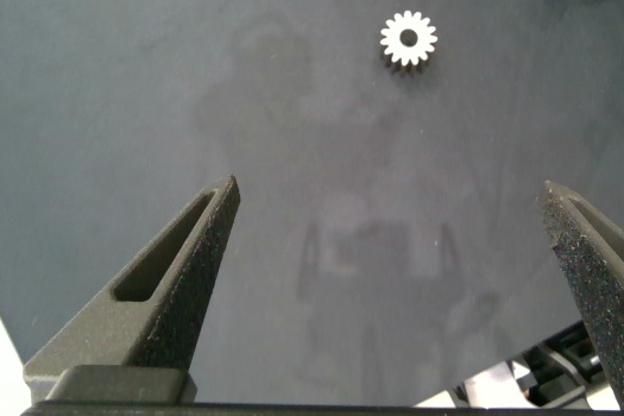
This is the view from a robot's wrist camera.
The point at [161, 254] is 22.4 cm above the table.
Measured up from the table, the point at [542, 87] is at 0.0 cm.
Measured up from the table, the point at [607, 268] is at 22.6 cm.
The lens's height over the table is 31.4 cm.
